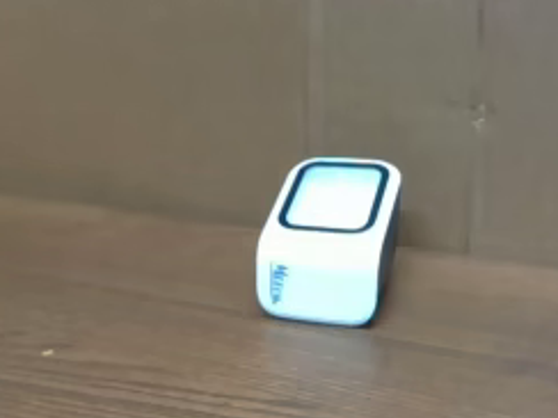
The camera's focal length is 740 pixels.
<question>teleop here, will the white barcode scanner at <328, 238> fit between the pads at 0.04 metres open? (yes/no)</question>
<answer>no</answer>
